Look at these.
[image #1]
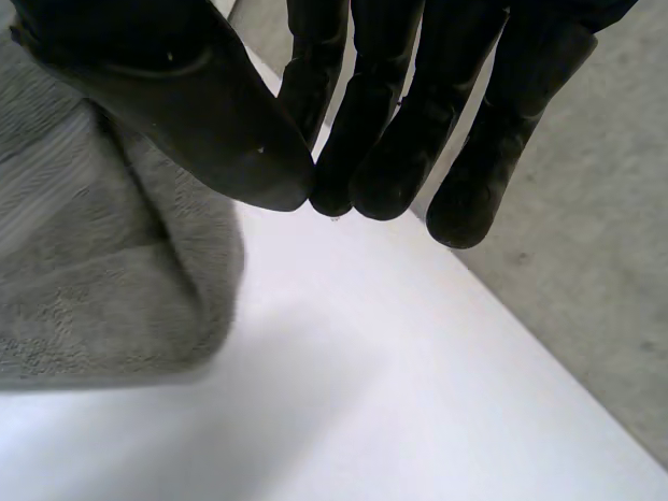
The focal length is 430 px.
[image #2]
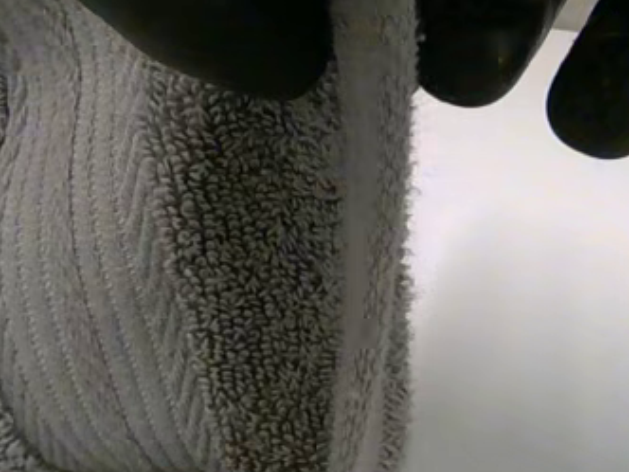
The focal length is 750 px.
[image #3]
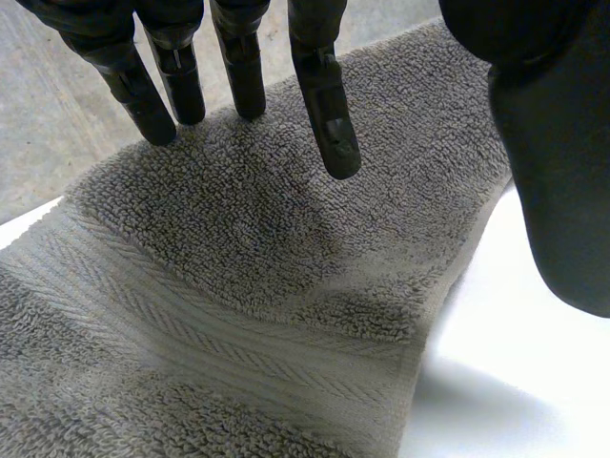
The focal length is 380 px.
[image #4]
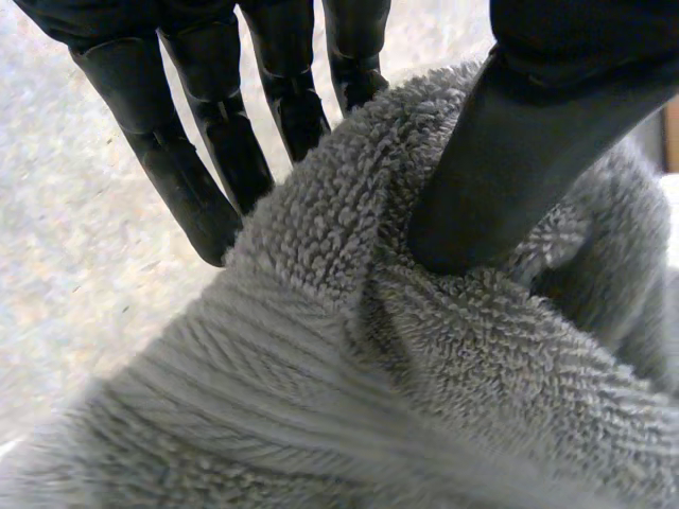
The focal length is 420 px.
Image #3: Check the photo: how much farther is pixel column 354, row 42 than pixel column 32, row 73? around 0.40 meters
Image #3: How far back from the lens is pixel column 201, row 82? around 0.70 meters
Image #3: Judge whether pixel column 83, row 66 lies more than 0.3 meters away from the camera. yep
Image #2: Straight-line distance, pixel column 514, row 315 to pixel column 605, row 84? around 0.18 meters
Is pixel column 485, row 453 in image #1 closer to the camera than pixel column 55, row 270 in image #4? yep
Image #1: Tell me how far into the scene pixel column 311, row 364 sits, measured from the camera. around 0.36 meters
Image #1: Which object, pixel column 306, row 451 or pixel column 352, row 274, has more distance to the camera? pixel column 352, row 274
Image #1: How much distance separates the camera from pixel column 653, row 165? around 0.56 meters
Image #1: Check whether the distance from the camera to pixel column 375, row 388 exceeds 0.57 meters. nope
